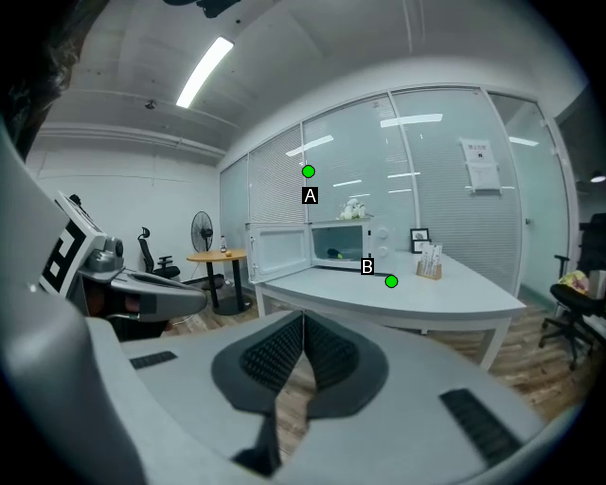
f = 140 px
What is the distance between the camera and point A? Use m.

1.53

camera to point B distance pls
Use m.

0.50

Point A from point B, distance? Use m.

1.42

